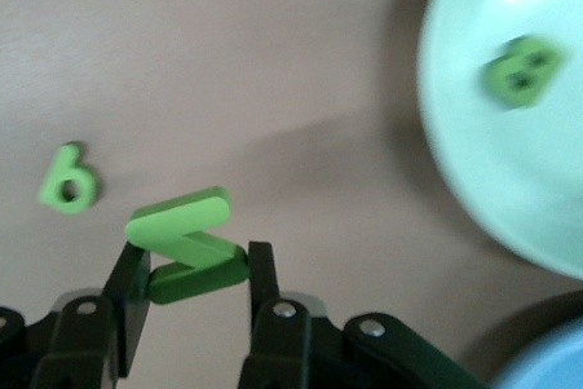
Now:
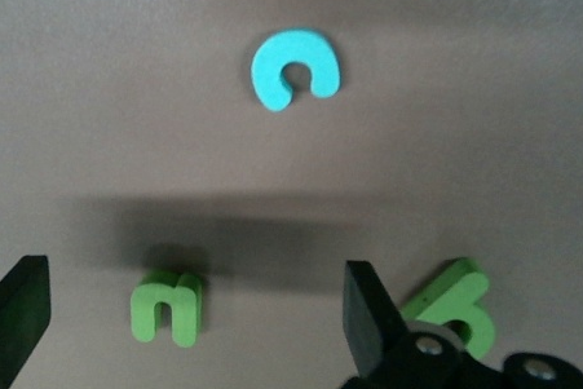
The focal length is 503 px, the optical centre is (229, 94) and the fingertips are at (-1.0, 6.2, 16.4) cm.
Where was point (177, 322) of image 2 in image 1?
out of view
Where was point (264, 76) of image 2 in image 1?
out of view
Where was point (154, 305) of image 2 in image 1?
out of view
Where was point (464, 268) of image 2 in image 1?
[64, 145]
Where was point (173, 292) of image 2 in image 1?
out of view
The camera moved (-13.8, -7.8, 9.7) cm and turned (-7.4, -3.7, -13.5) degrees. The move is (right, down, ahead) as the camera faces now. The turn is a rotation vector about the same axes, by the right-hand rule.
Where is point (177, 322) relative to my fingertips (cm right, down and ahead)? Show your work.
Match in image 1: out of view, so can't triangulate
Depth ≈ 17.0 cm
Right of the camera = (x - centre x) · depth / focal length = (177 - 229) · 17.0 / 503 = -1.8 cm
Down from the camera = (y - centre y) · depth / focal length = (322 - 94) · 17.0 / 503 = 7.7 cm
From the fingertips = (right, down, depth) - fingertips = (-1.8, 7.7, 17.0) - (-1.0, 6.2, 16.4) = (-0.8, 1.5, 0.6) cm
Is that point where the fingertips would close? maybe
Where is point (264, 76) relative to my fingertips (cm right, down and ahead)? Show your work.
Match in image 1: out of view, so can't triangulate
Depth ≈ 14.6 cm
Right of the camera = (x - centre x) · depth / focal length = (264 - 229) · 14.6 / 503 = 1.0 cm
Down from the camera = (y - centre y) · depth / focal length = (76 - 94) · 14.6 / 503 = -0.5 cm
From the fingertips = (right, down, depth) - fingertips = (1.0, -0.5, 14.6) - (-1.0, 6.2, 16.4) = (2.0, -6.7, -1.8) cm
Is that point where the fingertips would close? no
